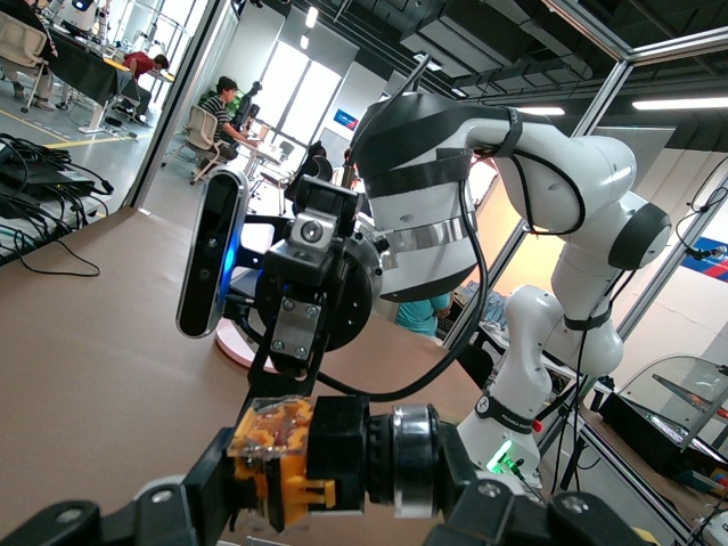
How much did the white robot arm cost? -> I can't tell its price from a photo.
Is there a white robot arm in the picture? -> Yes, a white robot arm with black bands is in view.
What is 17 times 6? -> It's 102.
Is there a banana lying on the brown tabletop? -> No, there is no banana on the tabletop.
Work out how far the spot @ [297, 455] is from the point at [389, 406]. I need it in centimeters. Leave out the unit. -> 87.0
